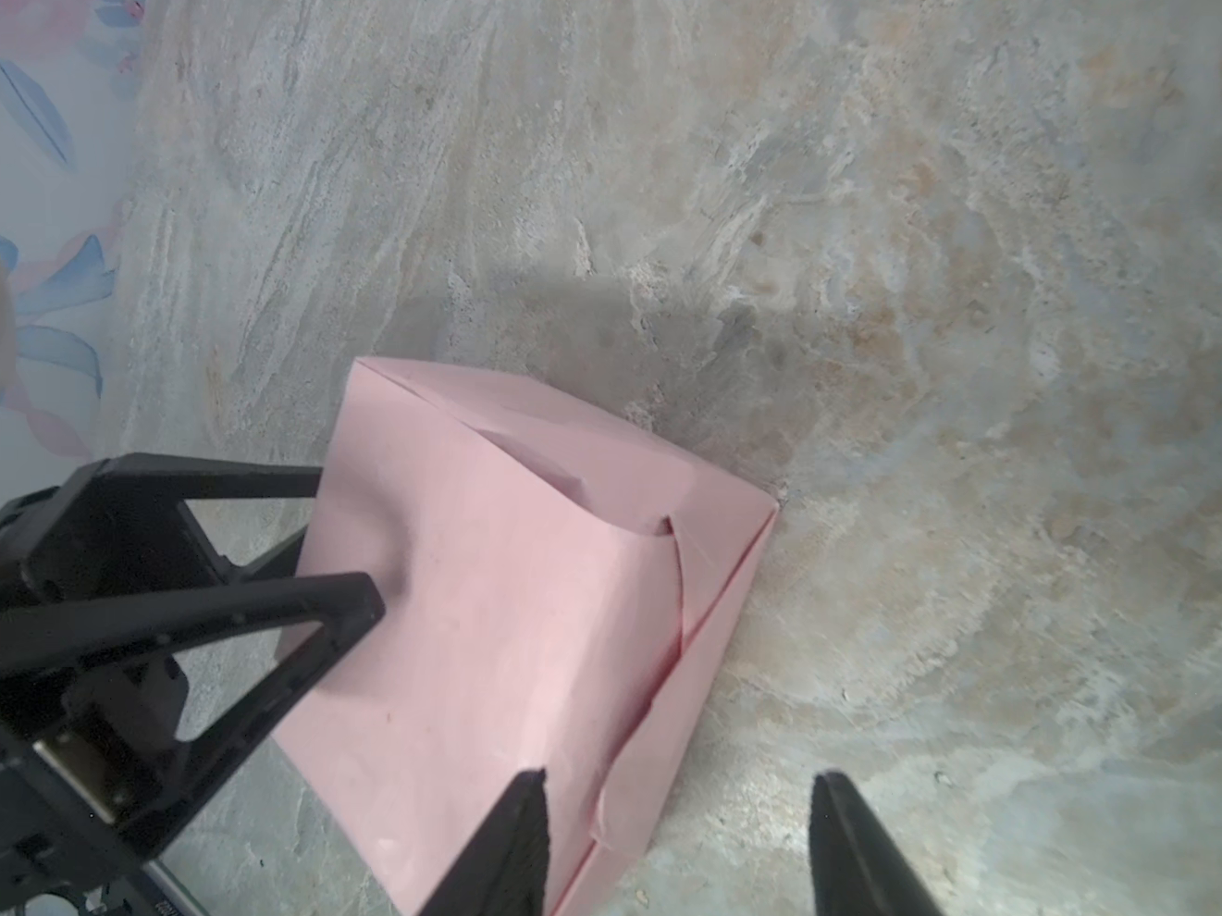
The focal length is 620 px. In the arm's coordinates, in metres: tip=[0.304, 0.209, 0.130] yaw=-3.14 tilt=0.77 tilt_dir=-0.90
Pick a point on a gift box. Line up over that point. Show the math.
Gift box: at (556, 550)
Spot straight below the gripper: (865, 663)
Gap right in the image ≈ -0.055 m
Gap up in the image ≈ 0.034 m
Image right, in the arm's axes = (cos(yaw), sin(yaw)) = (cos(-3.14), sin(-3.14)) = (-1.000, -0.002)
Image up, in the arm's axes = (-sin(yaw), cos(yaw)) = (0.002, -1.000)
Move = gap right × image right + gap up × image up = -0.055 × (-1.000, -0.002) + 0.034 × (0.002, -1.000) = (0.055, -0.034) m
Target = tip + move = (0.304, 0.209) + (0.055, -0.034) = (0.359, 0.175) m
Length of the move = √(0.055² + (-0.034)²) = 0.065 m
Lined up already (within 0.02 m)? 0.065 ≥ 0.02, so no
